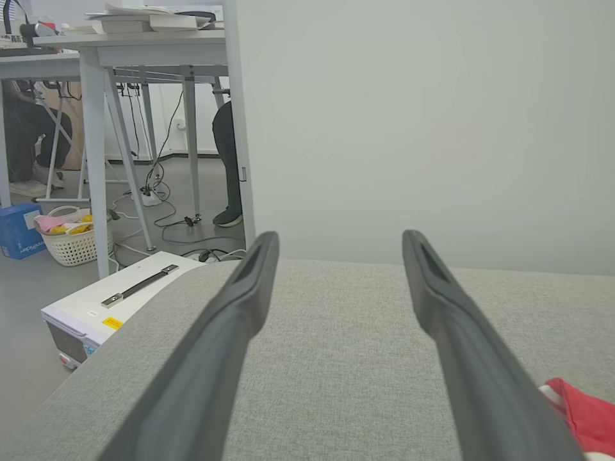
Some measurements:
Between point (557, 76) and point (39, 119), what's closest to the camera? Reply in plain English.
Point (557, 76) is closest.

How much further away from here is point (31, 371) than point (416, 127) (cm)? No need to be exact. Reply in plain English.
The gap is 24 cm.

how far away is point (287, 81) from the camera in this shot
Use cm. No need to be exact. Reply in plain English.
Approximately 54 cm.

